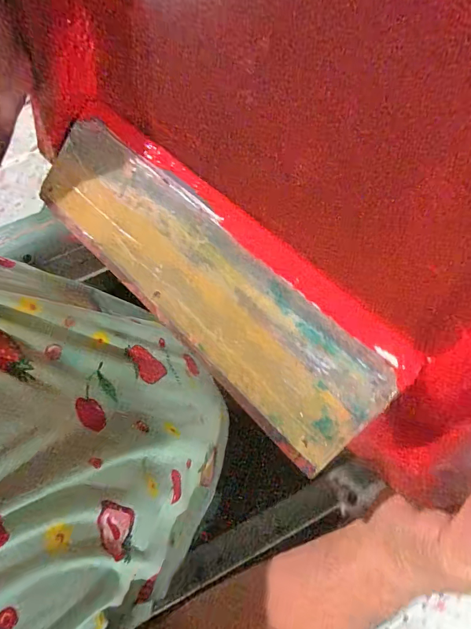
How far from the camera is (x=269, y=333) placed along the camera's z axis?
0.308m

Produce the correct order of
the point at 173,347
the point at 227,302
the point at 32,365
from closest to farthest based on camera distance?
the point at 32,365, the point at 227,302, the point at 173,347

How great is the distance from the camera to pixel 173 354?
44.5 centimetres

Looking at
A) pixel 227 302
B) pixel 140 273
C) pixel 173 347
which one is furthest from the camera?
pixel 173 347

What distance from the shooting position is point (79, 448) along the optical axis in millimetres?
267

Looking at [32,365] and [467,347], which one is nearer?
[467,347]

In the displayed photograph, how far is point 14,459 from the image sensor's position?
224 mm

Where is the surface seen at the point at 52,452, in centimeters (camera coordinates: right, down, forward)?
(-11.4, 8.6, 24.8)

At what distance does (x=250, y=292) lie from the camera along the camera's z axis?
31.6 cm

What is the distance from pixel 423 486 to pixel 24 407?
271 millimetres

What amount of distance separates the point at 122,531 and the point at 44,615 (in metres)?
0.079

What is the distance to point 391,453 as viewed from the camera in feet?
0.944

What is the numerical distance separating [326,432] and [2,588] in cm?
20.7

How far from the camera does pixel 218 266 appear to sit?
32.9 cm

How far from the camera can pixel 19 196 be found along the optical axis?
733mm

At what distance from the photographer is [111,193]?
38.0 cm

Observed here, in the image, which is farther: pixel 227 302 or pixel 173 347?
pixel 173 347

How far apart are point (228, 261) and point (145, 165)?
12.8 centimetres

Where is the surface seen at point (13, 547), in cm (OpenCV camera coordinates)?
(-11.3, 11.8, 20.3)

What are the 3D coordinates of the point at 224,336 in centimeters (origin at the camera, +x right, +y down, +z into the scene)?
(-0.9, 1.8, 32.4)

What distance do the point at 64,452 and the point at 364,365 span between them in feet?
0.683

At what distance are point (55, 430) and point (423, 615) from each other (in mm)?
535

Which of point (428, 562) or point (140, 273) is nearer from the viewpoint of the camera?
point (428, 562)
